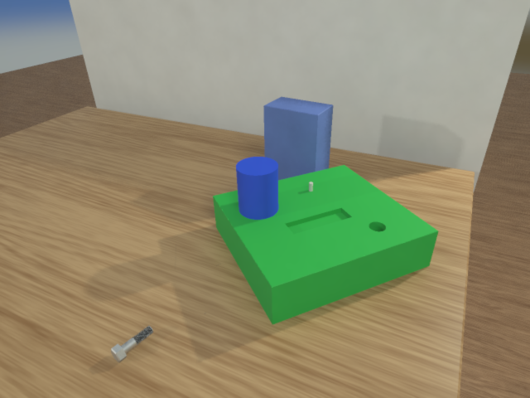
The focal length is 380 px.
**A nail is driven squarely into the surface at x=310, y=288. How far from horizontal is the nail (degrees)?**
0°

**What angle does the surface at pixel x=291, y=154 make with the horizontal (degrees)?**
90°

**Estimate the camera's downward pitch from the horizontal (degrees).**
31°

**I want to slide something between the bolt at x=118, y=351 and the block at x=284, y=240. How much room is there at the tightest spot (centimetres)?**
10.0 cm

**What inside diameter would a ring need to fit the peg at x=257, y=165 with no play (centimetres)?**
4.5 cm

